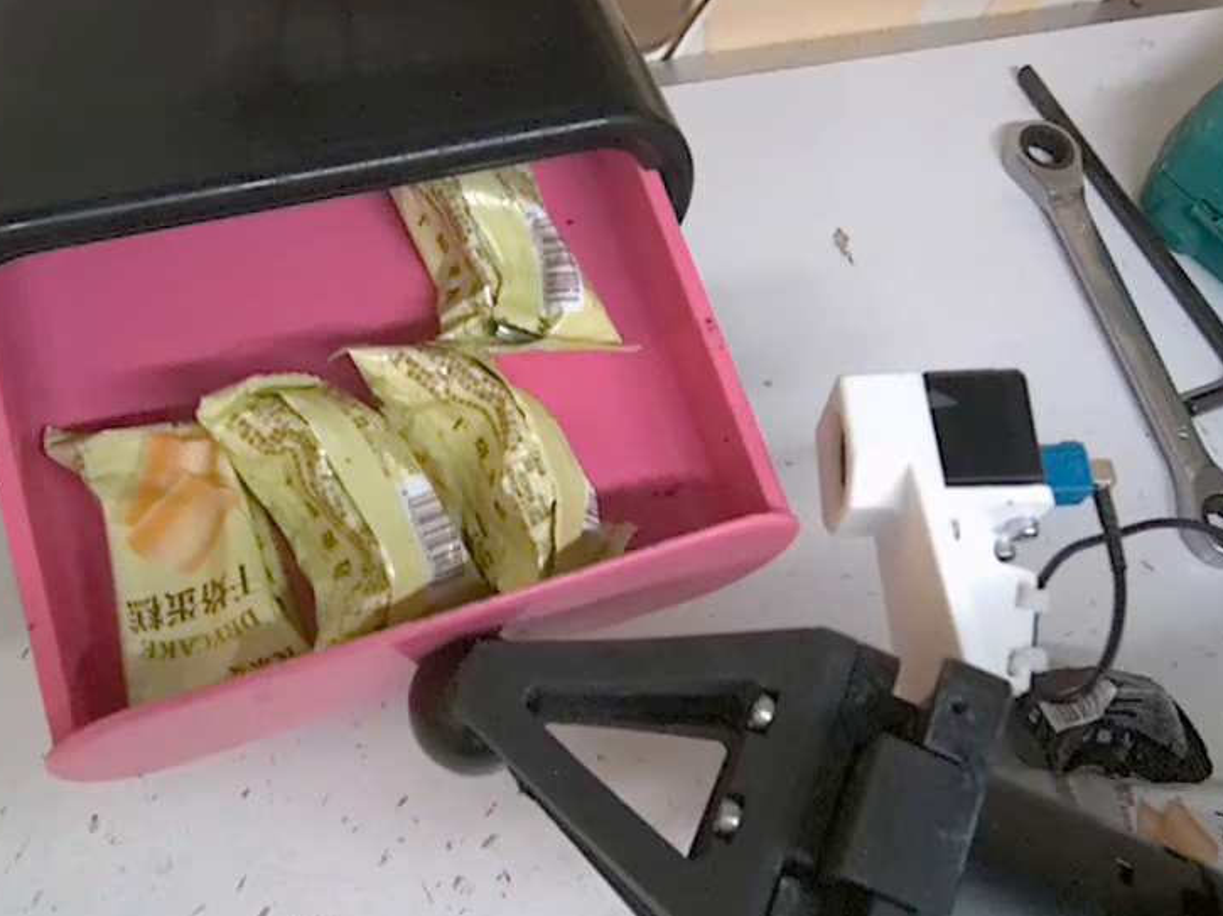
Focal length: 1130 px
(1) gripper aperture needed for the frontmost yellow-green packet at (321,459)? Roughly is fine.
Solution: 37 millimeters
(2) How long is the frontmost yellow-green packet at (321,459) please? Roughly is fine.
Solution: 66 millimeters
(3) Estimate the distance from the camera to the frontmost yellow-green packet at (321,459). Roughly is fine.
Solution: 271 millimeters
